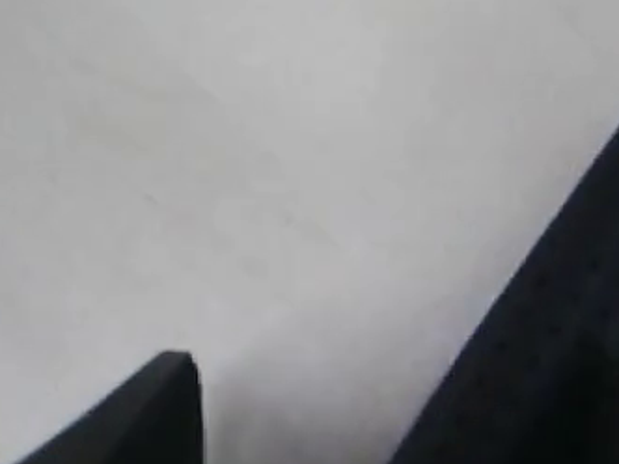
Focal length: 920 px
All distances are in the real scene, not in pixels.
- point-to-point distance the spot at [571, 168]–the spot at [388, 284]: 0.035 meters
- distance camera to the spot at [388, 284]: 0.145 meters
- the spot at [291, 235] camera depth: 0.149 meters
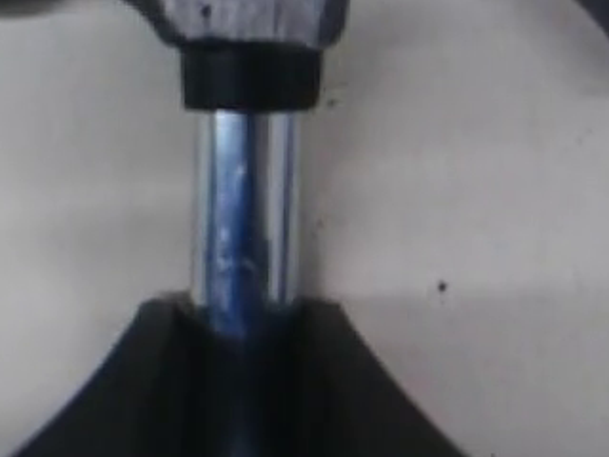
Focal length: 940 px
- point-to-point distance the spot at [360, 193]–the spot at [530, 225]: 0.021 meters
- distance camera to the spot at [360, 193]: 0.120 meters
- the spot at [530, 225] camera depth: 0.122 meters
